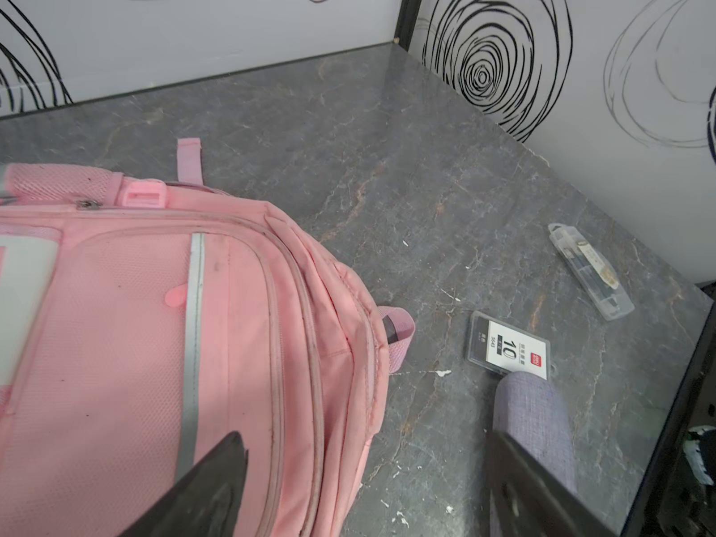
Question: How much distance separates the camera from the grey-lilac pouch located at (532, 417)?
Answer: 0.248 meters.

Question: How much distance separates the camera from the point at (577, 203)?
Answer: 0.472 meters.

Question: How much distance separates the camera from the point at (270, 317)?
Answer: 0.219 meters.

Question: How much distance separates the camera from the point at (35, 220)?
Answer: 0.245 meters.

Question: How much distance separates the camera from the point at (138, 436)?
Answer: 0.184 meters.

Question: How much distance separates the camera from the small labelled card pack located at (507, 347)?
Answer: 0.308 meters.

